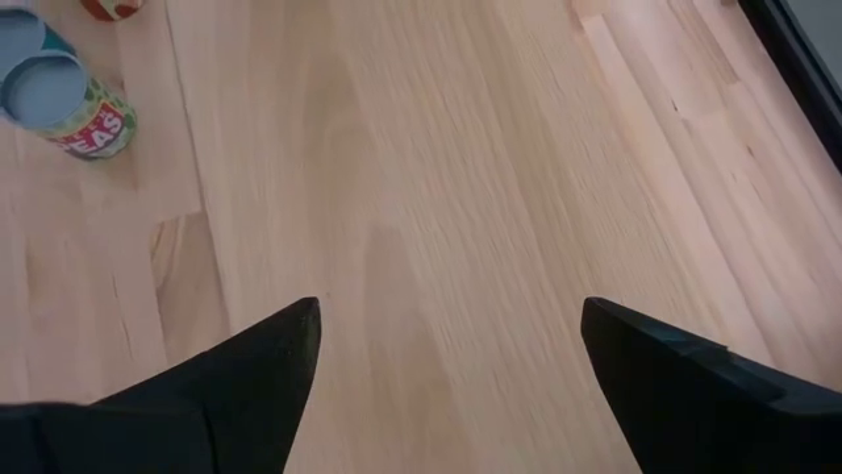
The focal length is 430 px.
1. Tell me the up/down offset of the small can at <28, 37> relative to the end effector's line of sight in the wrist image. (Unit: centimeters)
Up: 9 cm.
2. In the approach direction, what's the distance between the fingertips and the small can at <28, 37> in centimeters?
29 cm.
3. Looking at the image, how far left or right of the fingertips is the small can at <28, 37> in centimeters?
Left: 33 cm.
